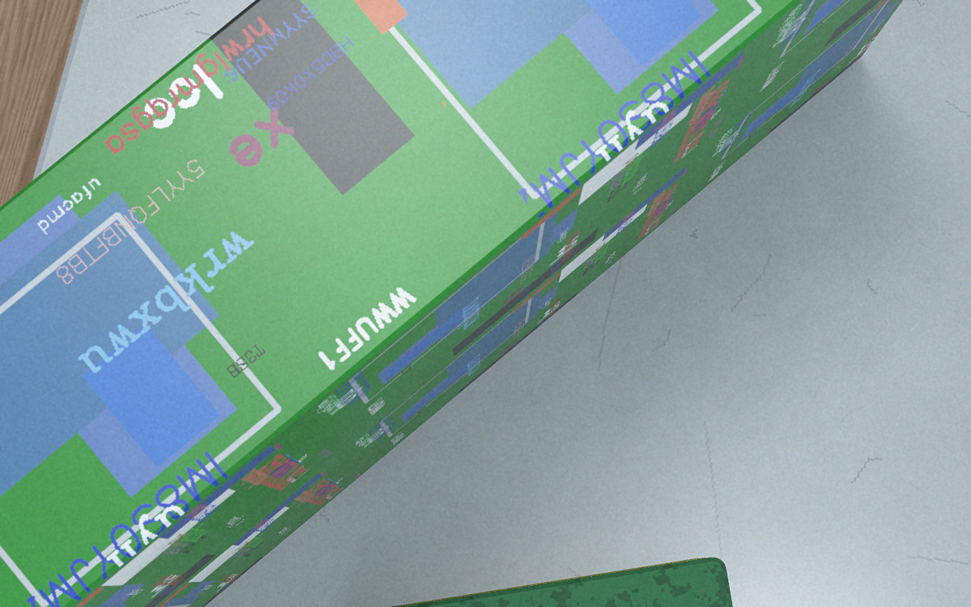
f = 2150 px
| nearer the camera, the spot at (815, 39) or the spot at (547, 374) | spot at (815, 39) |
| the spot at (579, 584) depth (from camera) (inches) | 19.6 |
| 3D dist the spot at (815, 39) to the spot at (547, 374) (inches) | 5.7 |
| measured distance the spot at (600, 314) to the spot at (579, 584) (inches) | 3.0 |
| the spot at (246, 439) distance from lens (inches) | 13.5 |
